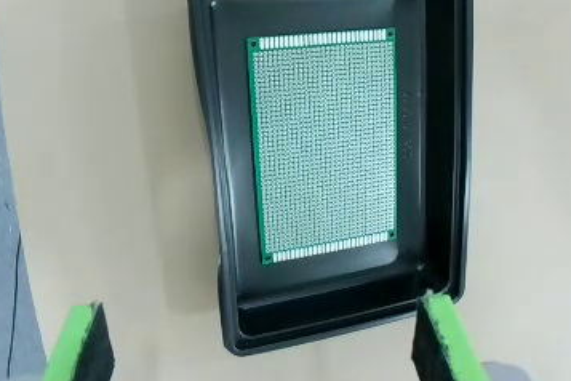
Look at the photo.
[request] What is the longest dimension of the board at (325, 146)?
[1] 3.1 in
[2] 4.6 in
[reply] 2
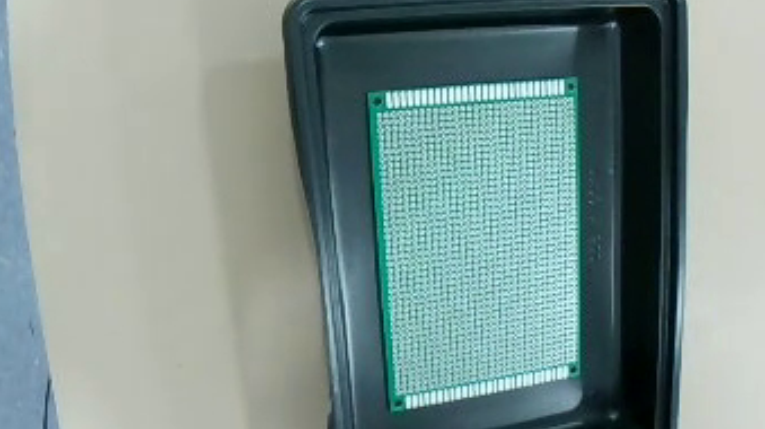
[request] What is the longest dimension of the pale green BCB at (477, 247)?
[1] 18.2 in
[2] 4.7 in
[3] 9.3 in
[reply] 2
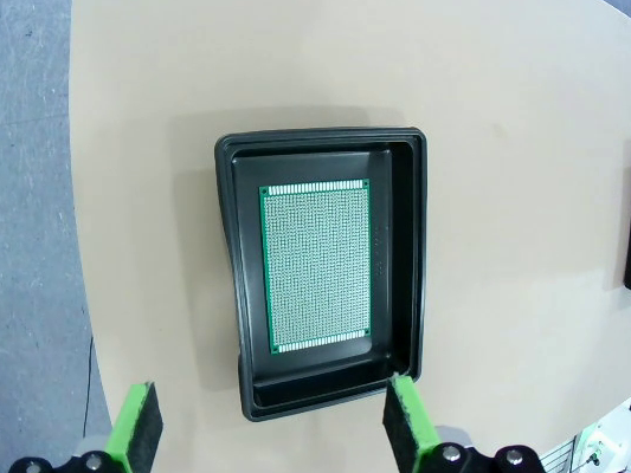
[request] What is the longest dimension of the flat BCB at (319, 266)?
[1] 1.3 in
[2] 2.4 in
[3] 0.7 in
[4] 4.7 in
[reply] 4
